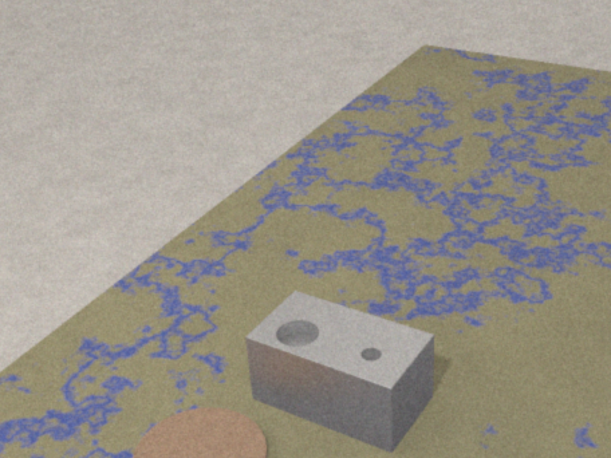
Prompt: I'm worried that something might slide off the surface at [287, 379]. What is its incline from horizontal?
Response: 90°

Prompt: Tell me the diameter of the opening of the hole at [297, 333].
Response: 3 centimetres

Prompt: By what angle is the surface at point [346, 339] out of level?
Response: 0°

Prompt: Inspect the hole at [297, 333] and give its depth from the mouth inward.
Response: 1 centimetre

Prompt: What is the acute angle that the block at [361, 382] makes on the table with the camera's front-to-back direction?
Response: 56°

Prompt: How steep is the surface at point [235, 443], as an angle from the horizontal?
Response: 0°

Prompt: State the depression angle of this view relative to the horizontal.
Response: 31°

